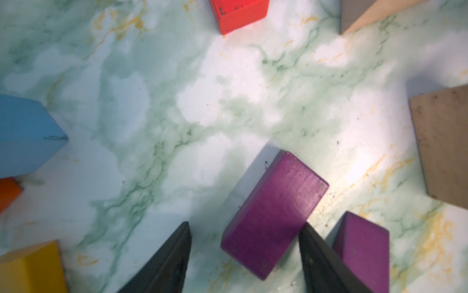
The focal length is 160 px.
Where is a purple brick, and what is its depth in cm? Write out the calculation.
Location: (264, 228)
Opposite edges: (240, 262), (307, 166)
Size in pixels = sqrt((307 - 240)^2 + (262 - 166)^2) = 117 px
Real size: about 6.0 cm
Distance from the camera = focal length * real size / size in pixels = 160 * 6.0 / 117 = 8.2 cm
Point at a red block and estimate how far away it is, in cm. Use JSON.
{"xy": [236, 13], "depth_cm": 8.9}
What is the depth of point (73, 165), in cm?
9.8
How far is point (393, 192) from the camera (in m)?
0.101
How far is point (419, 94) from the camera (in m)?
0.101
